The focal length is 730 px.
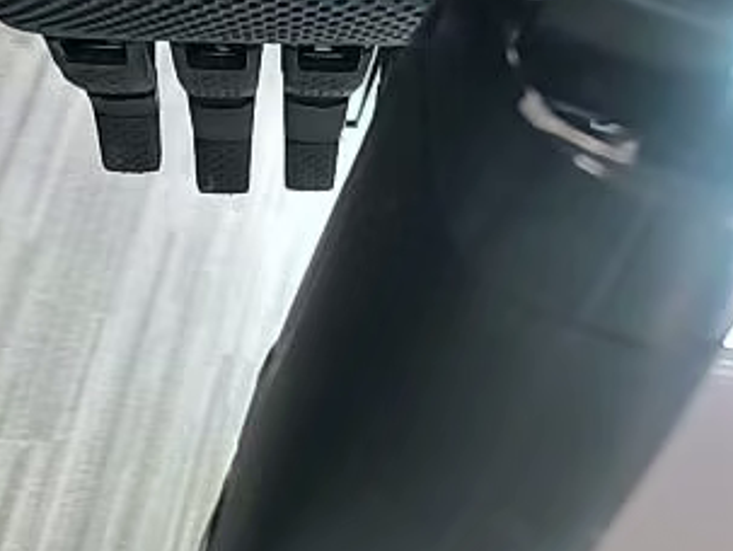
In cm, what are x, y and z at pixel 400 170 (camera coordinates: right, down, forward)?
(0.3, -0.9, 6.1)

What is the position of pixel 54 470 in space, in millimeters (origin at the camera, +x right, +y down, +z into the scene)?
(-426, 263, 1014)

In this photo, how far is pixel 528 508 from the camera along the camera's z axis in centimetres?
7.2

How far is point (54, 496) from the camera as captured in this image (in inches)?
40.31

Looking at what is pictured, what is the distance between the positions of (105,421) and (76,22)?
1100mm

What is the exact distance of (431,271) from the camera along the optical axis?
6.2 centimetres

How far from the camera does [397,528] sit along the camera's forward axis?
7.3cm

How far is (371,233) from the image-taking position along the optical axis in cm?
6.4

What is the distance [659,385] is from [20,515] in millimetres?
1057

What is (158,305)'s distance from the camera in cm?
118.1

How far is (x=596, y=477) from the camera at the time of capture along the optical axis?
0.233 ft

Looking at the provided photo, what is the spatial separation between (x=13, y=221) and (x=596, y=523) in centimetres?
90.7

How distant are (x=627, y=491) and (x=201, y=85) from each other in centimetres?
10.5

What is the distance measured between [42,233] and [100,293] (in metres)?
0.156

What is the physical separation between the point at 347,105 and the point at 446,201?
3.37 inches

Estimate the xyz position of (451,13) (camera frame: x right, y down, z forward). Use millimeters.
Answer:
(7, -22, 59)

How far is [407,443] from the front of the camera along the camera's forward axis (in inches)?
2.72

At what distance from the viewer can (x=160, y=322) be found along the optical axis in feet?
3.904
